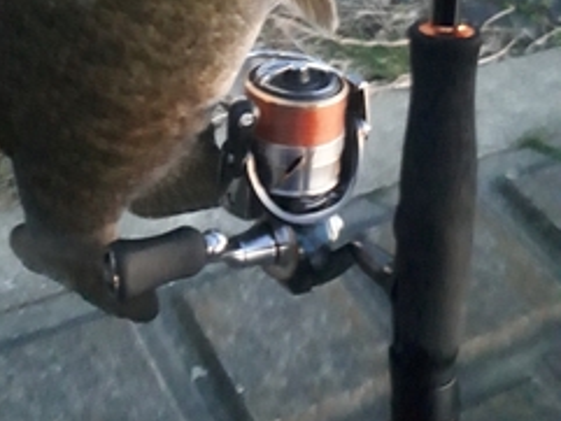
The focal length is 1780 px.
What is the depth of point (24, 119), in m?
0.65
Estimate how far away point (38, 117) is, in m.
0.65
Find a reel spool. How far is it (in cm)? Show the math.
Pixel: (303, 136)
Endpoints: (301, 56), (303, 224)
Apparent size = √((303 - 301)² + (224 - 56)²) = 168 px
Actual size ≈ 6.4 cm
Depth = focal length · actual size / apparent size = 1780 · 6.4 / 168 = 67.8 cm
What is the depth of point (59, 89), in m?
0.63
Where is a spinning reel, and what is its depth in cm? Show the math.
Pixel: (273, 187)
Endpoints: (152, 315), (364, 87)
Apparent size = √((364 - 152)² + (315 - 87)²) = 311 px
Actual size ≈ 11.8 cm
Depth = focal length · actual size / apparent size = 1780 · 11.8 / 311 = 67.5 cm
